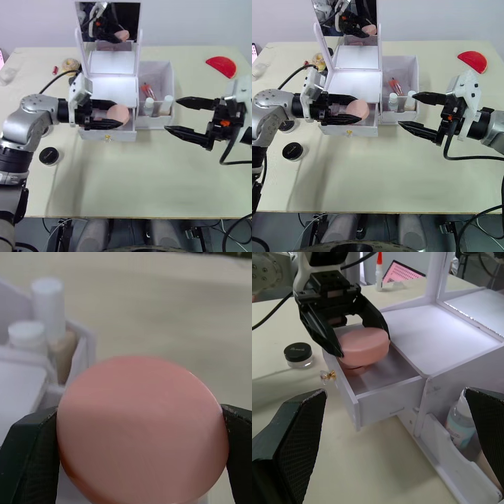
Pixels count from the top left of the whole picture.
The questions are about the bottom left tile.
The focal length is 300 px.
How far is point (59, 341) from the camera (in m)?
0.246
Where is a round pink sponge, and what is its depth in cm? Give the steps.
Pixel: (141, 437)
Edge pixels: (59, 449), (225, 425)
Apparent size = √((225 - 59)² + (449 - 425)²) = 168 px
Real size ≈ 5.2 cm
Depth = focal length × real size / apparent size = 300 × 5.2 / 168 = 9.3 cm
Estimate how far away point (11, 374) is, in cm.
15.5
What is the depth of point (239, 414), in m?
0.089
